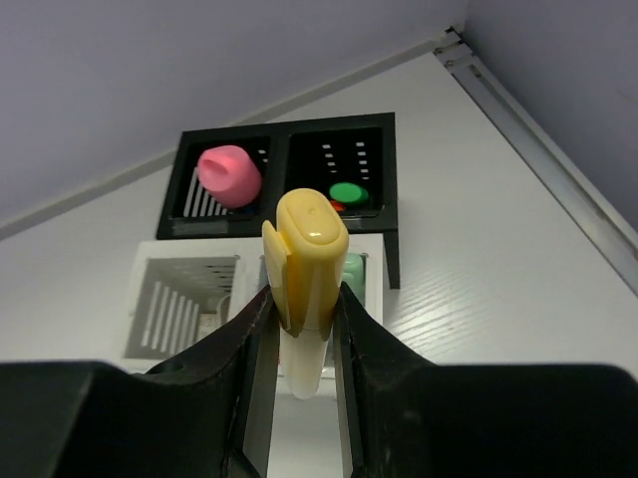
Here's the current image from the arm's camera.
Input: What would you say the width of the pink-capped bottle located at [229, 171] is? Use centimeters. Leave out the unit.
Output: 5.2
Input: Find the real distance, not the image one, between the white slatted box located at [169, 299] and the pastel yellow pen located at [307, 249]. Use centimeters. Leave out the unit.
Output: 25.2
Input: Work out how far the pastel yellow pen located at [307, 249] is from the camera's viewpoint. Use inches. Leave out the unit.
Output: 3.9
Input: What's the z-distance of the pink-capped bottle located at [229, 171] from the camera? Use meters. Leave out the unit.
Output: 0.296
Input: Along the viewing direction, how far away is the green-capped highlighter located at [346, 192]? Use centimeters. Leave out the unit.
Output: 30.4
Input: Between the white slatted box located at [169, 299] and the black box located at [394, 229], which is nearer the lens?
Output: black box
